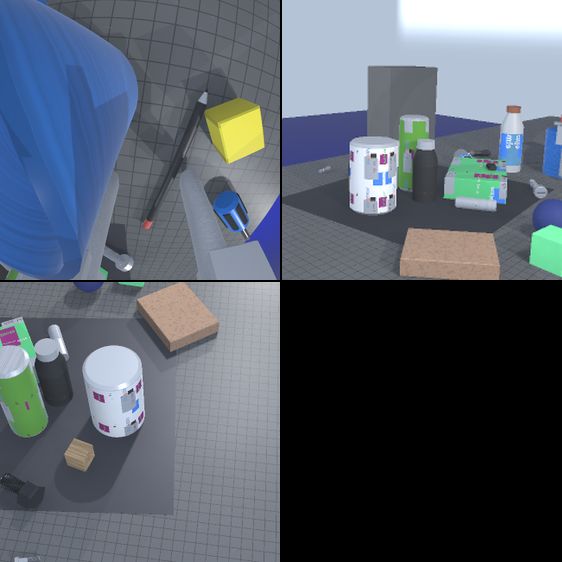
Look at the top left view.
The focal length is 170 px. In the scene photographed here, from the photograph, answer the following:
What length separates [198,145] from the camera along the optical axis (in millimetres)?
115

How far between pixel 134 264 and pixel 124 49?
25.3cm

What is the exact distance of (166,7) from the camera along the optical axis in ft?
0.264

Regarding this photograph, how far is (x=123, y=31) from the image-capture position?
0.290ft

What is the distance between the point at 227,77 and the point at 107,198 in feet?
0.349

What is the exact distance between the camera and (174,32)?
8.7 cm

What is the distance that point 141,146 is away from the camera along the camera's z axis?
0.118m

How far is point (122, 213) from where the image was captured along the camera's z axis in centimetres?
14.7

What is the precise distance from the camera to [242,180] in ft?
0.412

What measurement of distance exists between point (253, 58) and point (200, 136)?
0.069 m

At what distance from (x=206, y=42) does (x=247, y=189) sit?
0.429 ft

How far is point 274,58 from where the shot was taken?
84 mm

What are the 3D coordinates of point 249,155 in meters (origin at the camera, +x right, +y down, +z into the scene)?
(0.089, 0.013, 0.116)

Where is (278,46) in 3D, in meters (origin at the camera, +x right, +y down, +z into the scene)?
(0.102, -0.071, 0.079)

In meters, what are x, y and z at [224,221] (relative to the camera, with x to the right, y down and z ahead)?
(0.074, 0.072, 0.121)

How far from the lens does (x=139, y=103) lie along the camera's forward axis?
10.6cm

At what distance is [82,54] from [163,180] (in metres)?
0.113
